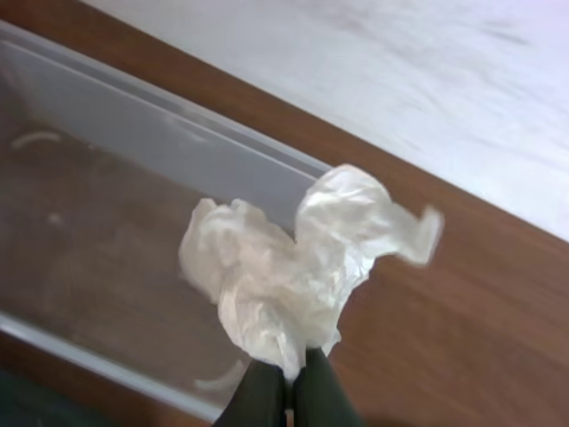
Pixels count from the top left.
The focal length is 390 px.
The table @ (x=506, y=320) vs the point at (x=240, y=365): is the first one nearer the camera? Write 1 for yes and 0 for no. 0
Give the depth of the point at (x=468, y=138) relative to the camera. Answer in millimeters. Approximately 396 mm.
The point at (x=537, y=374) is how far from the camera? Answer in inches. It's about 13.8 in away.
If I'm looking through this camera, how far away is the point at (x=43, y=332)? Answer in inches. About 11.5 in from the camera.
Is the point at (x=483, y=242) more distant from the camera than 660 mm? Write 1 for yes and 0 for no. 0
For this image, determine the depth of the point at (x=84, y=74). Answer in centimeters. 33.6 cm.
